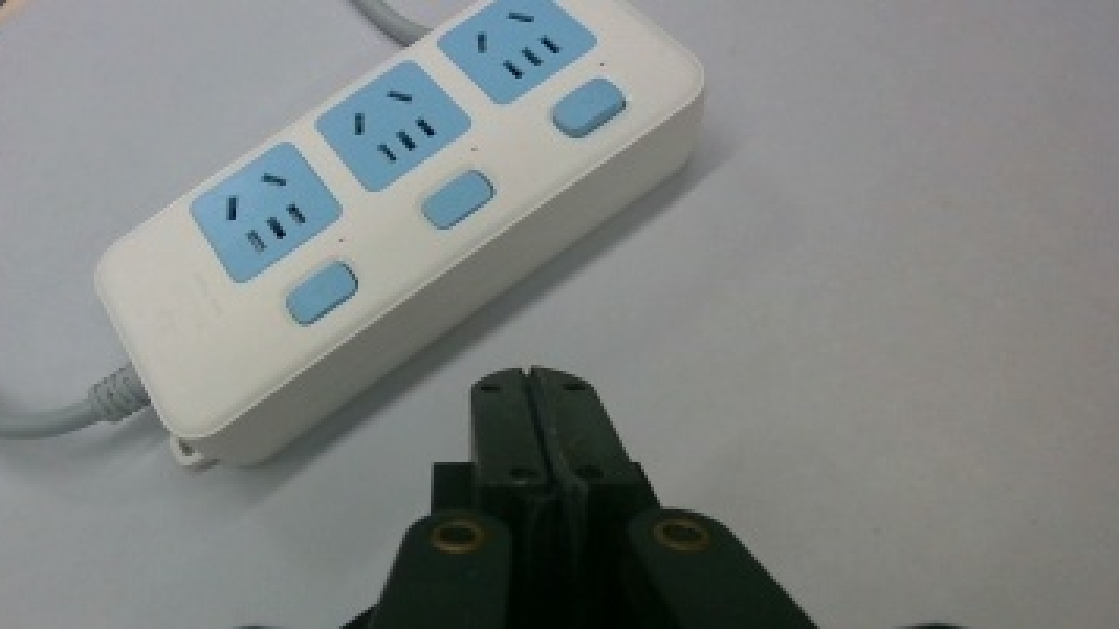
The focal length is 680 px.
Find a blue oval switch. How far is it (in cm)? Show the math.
Position in the image: (319, 294)
Endpoints: (291, 313), (351, 273)
Apparent span = sqrt((351 - 291)^2 + (313 - 273)^2) = 72 px
Actual span: about 1.8 cm
Distance from the camera = focal length * actual span / apparent span = 680 * 1.8 / 72 = 17.0 cm
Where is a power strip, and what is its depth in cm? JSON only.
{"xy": [403, 215], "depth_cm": 17.6}
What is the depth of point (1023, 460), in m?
0.158
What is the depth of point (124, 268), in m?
0.186
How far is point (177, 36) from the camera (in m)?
0.262
